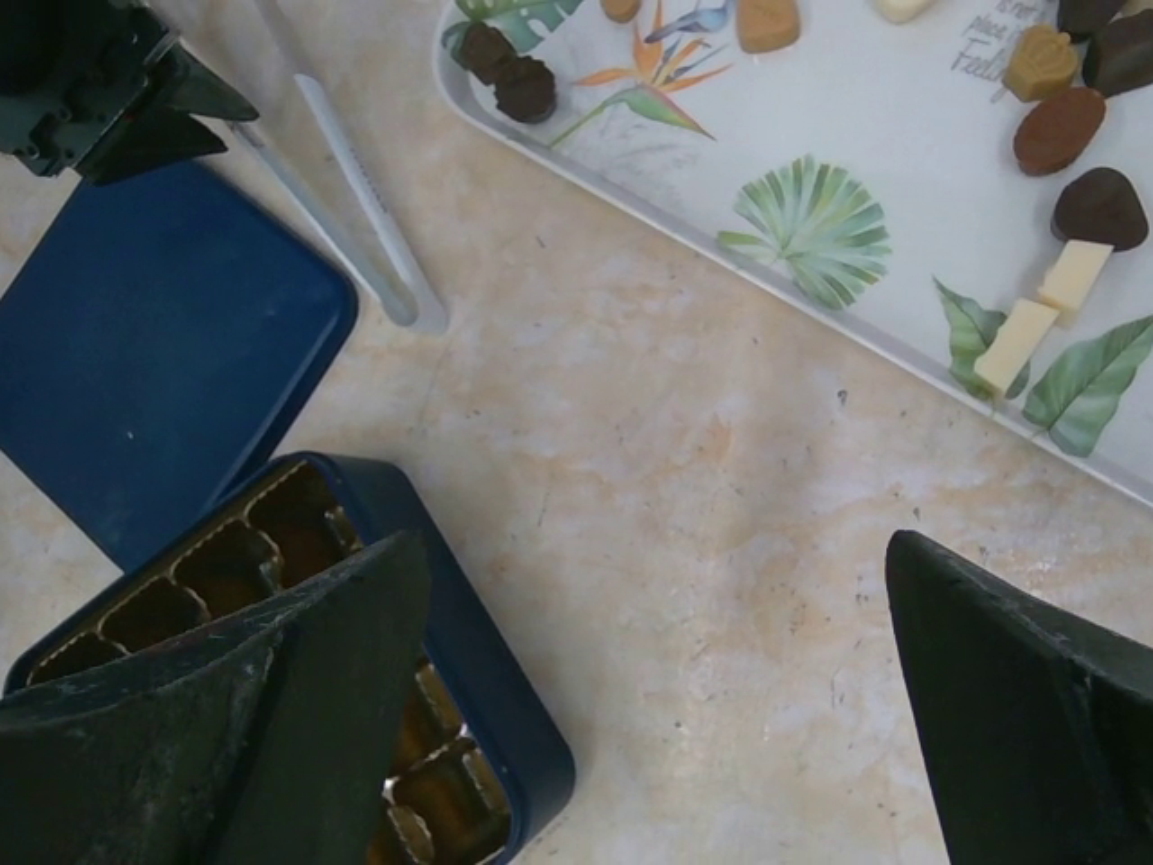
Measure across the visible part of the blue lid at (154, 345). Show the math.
Actual size ≈ 18.5 cm
Endpoints: (43, 491), (258, 211)
Apparent size = sqrt((258 - 43)^2 + (491 - 211)^2) = 353 px
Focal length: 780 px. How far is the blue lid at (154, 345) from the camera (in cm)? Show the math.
Distance from the camera = focal length * actual size / apparent size = 780 * 18.5 / 353 = 40.9 cm
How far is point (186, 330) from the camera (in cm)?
39.4
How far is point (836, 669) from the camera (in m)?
0.317
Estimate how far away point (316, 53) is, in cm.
40.8
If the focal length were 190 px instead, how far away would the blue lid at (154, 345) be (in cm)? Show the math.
Distance from the camera = focal length * actual size / apparent size = 190 * 18.5 / 353 = 10.0 cm
